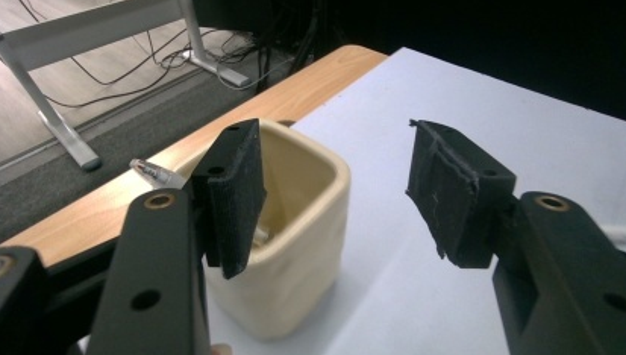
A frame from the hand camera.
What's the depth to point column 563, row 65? 88.7 centimeters.
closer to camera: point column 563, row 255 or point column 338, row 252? Point column 563, row 255.
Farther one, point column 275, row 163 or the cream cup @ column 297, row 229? Point column 275, row 163.
